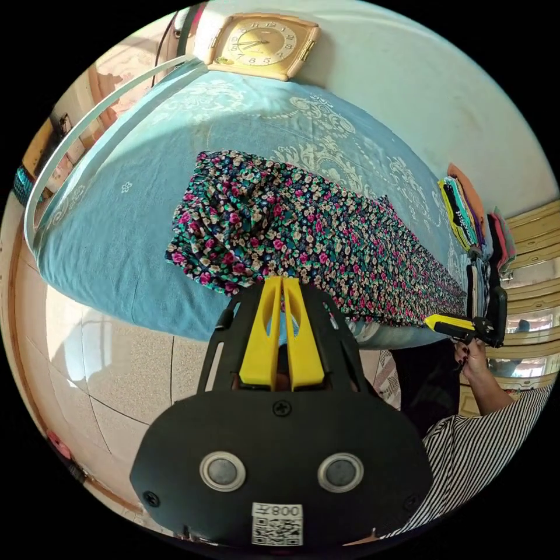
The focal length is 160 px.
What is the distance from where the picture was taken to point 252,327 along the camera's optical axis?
8.2 cm

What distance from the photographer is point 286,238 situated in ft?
0.772

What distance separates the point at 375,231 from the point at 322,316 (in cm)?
31.6

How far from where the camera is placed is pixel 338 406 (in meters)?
0.047

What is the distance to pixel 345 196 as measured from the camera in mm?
272

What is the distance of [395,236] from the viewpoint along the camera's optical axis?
34.0 cm

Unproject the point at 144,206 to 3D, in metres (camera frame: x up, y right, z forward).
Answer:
(0.131, -0.224, 0.190)

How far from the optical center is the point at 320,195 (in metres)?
0.264

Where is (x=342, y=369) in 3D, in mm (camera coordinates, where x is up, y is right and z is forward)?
(-36, 26, 64)

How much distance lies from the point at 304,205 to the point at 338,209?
0.218 ft

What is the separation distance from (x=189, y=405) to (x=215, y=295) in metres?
0.179

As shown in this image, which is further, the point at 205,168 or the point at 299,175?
the point at 299,175

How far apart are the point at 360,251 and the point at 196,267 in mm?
273

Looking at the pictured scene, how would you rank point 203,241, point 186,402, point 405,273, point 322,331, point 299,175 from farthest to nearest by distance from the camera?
point 405,273, point 299,175, point 203,241, point 322,331, point 186,402

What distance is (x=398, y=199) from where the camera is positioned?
0.385 m

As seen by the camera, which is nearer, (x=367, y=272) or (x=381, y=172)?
(x=367, y=272)

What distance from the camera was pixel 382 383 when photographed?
43.65 inches

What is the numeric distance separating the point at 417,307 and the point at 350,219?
11.08 inches

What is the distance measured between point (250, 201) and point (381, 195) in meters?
0.365

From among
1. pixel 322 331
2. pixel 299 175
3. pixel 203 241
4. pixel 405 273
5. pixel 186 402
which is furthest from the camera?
pixel 405 273

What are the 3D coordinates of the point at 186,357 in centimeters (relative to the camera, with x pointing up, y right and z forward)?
(-37.4, -51.0, 73.9)

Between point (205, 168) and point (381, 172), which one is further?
point (381, 172)

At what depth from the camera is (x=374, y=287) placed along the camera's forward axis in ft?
0.930
